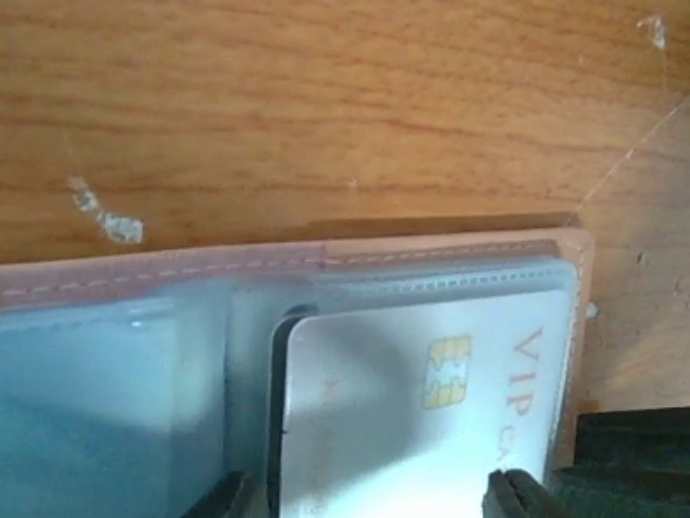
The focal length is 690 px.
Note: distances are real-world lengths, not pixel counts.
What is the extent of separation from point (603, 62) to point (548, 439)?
69mm

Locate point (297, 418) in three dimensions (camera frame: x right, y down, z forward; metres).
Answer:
(-0.006, 0.021, 0.092)

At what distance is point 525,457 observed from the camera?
0.120 m

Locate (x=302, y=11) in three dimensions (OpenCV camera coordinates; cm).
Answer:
(-0.5, -3.2, 9.0)

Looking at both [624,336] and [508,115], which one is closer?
[508,115]

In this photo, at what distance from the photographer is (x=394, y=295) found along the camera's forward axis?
9.9cm

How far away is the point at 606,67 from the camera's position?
124 millimetres

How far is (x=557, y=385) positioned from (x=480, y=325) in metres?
0.025

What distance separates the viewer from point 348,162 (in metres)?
0.100

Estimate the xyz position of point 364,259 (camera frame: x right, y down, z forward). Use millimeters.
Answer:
(3, 0, 102)

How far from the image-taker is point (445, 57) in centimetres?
10.4

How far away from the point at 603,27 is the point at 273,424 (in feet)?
0.293

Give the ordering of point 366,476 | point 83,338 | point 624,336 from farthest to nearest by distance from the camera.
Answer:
1. point 624,336
2. point 366,476
3. point 83,338

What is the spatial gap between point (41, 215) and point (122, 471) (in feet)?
0.104

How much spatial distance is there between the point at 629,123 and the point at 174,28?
9.0 centimetres

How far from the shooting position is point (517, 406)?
4.56 inches

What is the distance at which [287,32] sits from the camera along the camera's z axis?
0.295ft

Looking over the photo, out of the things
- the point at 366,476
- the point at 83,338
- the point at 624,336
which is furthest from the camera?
the point at 624,336

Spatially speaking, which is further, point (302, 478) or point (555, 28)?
point (555, 28)

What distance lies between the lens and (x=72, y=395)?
3.05 inches

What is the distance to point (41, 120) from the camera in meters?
0.077

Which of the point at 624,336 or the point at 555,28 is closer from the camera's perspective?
the point at 555,28
